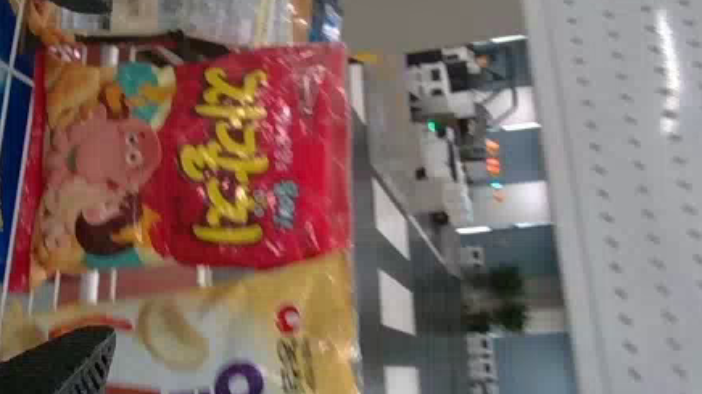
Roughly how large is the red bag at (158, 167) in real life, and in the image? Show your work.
Actual span ≈ 21.3 cm
Edge pixels: (26, 173), (348, 160)
Span in the image = √((348 - 26)² + (173 - 160)²) = 322 px
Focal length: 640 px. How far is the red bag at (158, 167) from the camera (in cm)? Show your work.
Depth = focal length · actual span / span in the image = 640 · 21.3 / 322 = 42.3 cm
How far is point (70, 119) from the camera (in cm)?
41.8
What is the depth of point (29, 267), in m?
0.397
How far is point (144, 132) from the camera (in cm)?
41.4
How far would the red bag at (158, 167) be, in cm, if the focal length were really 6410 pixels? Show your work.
Depth = focal length · actual span / span in the image = 6410 · 21.3 / 322 = 424.0 cm
